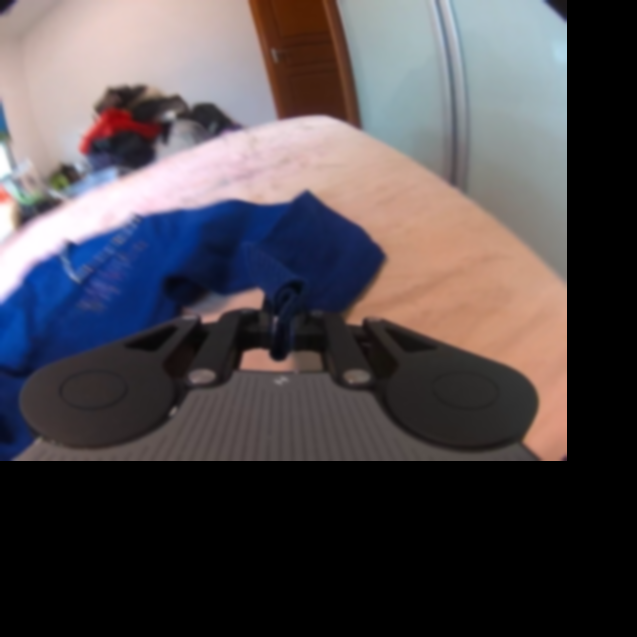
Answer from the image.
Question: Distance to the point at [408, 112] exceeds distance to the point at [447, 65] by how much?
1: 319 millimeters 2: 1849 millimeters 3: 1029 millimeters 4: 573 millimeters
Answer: 1

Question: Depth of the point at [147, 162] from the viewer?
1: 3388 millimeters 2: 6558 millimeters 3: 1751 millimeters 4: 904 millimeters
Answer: 3

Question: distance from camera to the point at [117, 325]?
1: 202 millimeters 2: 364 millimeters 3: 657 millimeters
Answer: 1

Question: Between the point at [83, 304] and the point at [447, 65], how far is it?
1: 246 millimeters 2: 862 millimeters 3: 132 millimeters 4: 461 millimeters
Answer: 2

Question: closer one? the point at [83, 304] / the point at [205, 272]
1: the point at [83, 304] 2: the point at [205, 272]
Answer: 2

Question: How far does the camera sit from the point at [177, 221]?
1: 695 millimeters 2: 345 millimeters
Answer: 2

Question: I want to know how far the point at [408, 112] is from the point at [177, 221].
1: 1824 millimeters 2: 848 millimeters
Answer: 2

